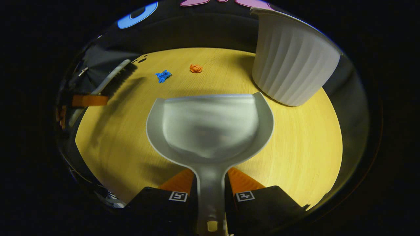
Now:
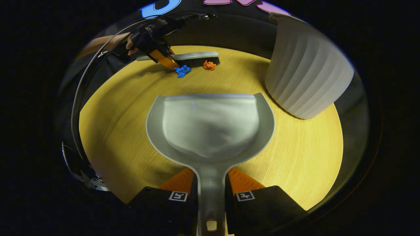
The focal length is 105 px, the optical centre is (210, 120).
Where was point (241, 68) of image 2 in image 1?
[226, 66]
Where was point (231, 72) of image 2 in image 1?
[218, 71]
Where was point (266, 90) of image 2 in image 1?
[255, 85]
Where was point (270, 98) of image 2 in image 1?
[260, 91]
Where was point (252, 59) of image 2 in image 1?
[236, 55]
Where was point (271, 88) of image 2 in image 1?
[260, 82]
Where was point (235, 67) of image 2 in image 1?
[220, 65]
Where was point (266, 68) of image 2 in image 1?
[252, 62]
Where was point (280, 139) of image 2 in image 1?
[278, 128]
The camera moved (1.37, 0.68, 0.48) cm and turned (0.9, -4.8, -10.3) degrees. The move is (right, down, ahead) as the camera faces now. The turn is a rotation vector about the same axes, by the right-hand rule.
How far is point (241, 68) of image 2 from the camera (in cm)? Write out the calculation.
Same point in image 1: (226, 66)
Lens distortion: too large to triangulate
Depth ≈ 27.7 cm
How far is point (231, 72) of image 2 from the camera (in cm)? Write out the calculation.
Same point in image 1: (218, 71)
Lens distortion: too large to triangulate
Depth ≈ 26.2 cm
